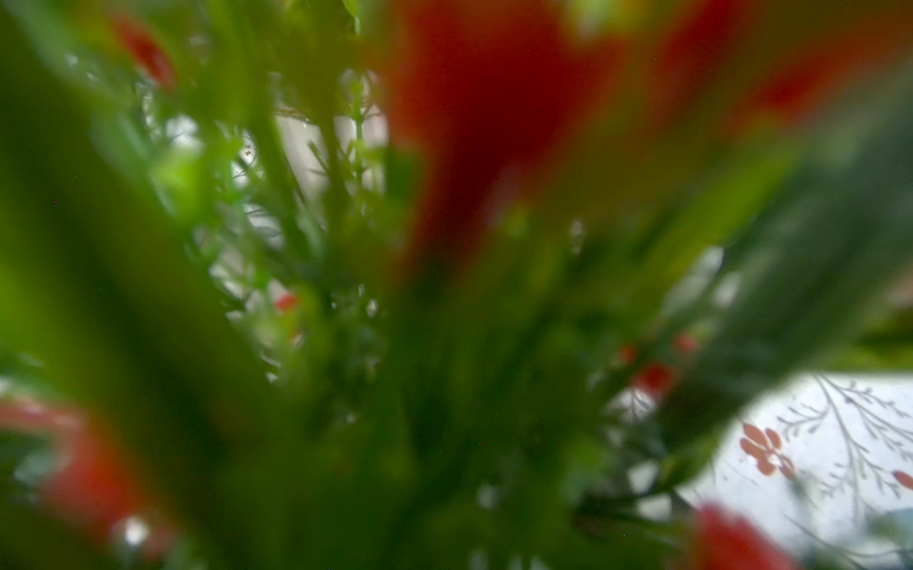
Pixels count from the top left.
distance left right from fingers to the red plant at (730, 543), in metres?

Just about 0.104 metres right.

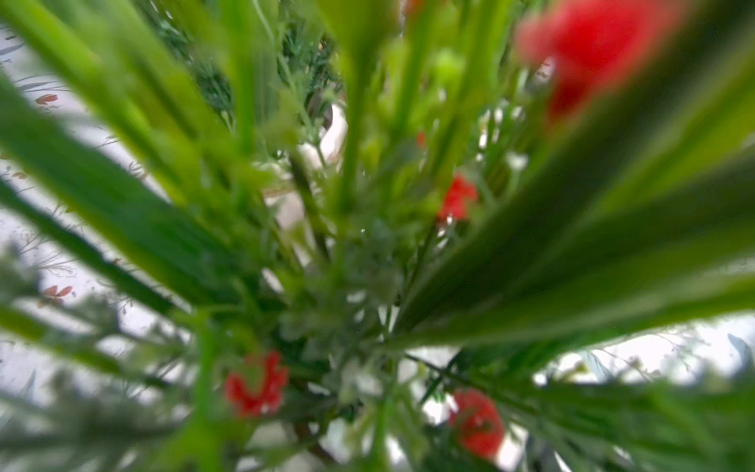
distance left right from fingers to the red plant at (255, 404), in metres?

Just about 0.045 metres left.

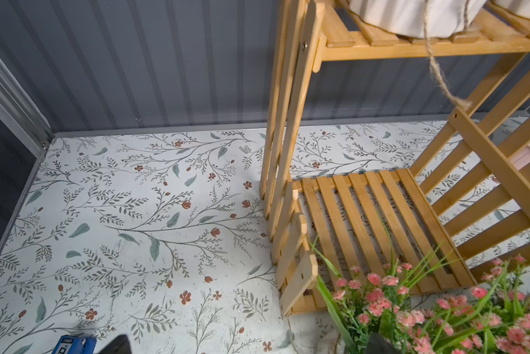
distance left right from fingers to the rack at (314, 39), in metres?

Just about 0.044 metres right.

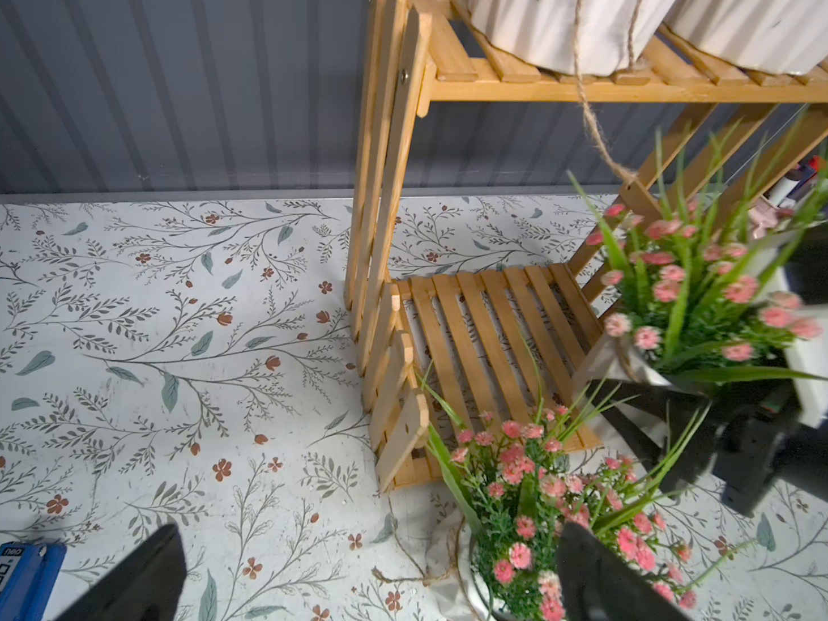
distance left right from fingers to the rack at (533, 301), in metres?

Just about 0.195 metres right.

